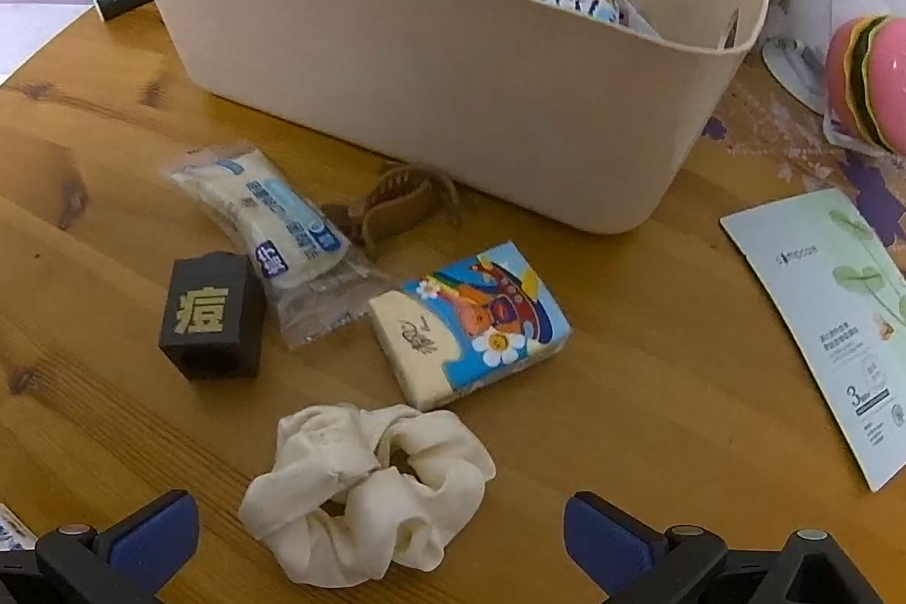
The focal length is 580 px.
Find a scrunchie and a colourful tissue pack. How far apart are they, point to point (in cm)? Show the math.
Scrunchie: at (365, 493), depth ≈ 17.4 cm
Colourful tissue pack: at (470, 325), depth ≈ 21.0 cm
Gap across the image ≈ 6.6 cm
Depth gap = 21.0 − 17.4 = 3.6 cm
Distance = √(gap across the image² + depth gap²) = √(6.6² + 3.6²) = 7.5 cm
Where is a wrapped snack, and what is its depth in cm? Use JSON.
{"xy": [270, 225], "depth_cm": 23.4}
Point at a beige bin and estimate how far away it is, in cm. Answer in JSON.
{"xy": [455, 79], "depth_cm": 19.6}
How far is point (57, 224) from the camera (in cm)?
27.5
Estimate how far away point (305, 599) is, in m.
0.195
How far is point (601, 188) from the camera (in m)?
0.214
